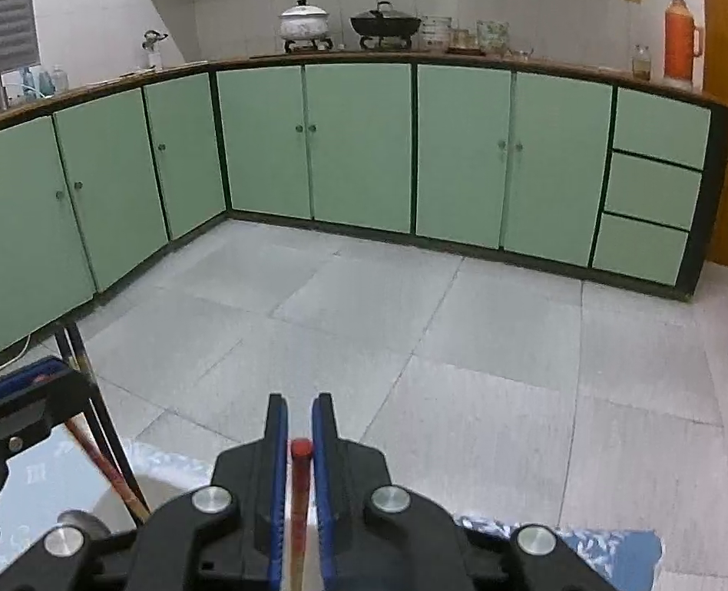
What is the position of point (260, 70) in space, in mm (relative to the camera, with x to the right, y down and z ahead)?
(-416, -962, 1814)

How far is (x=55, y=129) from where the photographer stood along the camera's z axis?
4.003ft

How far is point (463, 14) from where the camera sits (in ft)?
6.047

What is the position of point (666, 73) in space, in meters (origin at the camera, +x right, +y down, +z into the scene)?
(1.165, -0.808, 1.349)

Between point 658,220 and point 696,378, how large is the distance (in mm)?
588

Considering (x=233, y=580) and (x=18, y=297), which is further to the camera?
(x=18, y=297)

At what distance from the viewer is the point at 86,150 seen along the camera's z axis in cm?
136.8

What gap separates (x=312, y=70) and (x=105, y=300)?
1225 mm

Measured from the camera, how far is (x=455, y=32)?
5.226 feet

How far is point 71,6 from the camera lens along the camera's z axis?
1574 millimetres

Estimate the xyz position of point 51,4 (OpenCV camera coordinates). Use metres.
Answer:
(-1.357, -1.343, 1.478)

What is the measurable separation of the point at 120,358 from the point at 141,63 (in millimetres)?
1675

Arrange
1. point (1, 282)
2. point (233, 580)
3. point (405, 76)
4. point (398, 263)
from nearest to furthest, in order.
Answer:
point (233, 580), point (1, 282), point (405, 76), point (398, 263)

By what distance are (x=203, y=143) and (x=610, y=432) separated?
1.937 metres

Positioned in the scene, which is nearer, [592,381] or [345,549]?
[345,549]

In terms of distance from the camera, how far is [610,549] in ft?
1.026

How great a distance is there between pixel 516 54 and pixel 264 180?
4.110 feet

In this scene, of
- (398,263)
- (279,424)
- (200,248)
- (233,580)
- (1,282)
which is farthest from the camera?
(200,248)

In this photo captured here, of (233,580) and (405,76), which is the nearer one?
(233,580)

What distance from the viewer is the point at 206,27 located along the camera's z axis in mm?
2324

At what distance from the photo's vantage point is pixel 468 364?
1312mm

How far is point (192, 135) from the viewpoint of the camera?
1.881m

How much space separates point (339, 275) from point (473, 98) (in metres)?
0.824
